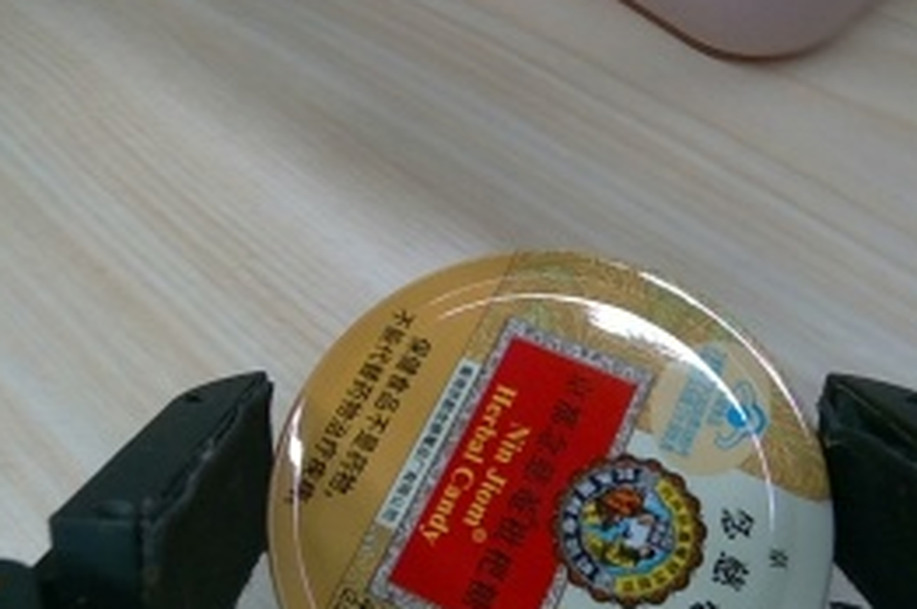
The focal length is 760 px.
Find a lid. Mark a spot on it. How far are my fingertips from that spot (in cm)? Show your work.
Where the fingertips would meet: pixel (534, 414), depth ≈ 11.2 cm
Lid: pixel (551, 516), depth ≈ 9.2 cm
Ahead = object depth − fingertip depth = 9.2 − 11.2 = -2.0 cm
Right of the fingertips ≈ 0.0 cm
Down from the fingertips ≈ 1.1 cm
Straight-line distance = √(ahead² + right² + down²) = √((-2.0)² + 0.0² + 1.1²) = 2.3 cm
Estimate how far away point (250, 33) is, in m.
0.166
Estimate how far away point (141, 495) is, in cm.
6.5
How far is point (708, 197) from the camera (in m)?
0.138
